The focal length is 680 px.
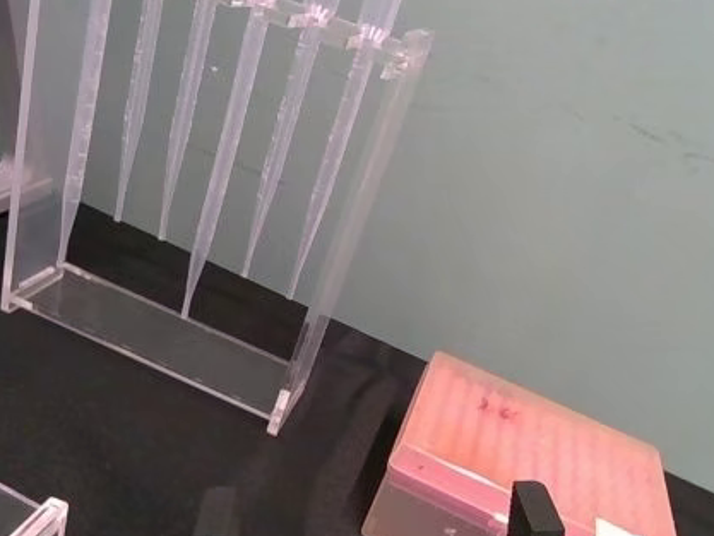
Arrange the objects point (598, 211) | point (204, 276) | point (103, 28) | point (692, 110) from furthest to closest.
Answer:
point (598, 211) → point (692, 110) → point (204, 276) → point (103, 28)

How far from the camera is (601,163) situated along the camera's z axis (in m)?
0.640

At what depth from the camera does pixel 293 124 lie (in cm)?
28.7

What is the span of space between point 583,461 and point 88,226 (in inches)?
12.95

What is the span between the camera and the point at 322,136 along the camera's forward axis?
71.4cm

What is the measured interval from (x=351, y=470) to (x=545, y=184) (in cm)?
42.7

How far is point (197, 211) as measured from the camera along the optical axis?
0.808 meters

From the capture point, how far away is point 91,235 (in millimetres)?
428

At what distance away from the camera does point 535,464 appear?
0.931 feet

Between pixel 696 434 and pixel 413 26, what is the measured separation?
1.708 feet

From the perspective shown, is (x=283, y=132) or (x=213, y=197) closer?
(x=283, y=132)

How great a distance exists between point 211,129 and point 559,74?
0.368m

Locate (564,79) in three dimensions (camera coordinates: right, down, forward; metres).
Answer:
(0.185, -0.168, 0.617)

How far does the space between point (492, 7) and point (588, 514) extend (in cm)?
47.7

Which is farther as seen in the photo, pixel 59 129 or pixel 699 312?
pixel 699 312

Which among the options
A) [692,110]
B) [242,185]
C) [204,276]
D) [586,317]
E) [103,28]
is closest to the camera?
[103,28]

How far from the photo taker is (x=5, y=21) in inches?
14.09

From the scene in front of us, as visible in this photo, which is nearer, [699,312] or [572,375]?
[699,312]

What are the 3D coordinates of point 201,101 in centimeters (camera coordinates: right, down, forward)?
(-17.2, -18.3, 74.0)

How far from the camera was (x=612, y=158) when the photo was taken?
635 mm

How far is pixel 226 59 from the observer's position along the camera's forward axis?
2.322ft

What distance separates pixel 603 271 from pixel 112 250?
1.577ft

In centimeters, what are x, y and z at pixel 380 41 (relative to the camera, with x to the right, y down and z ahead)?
(0.9, -8.5, 25.6)
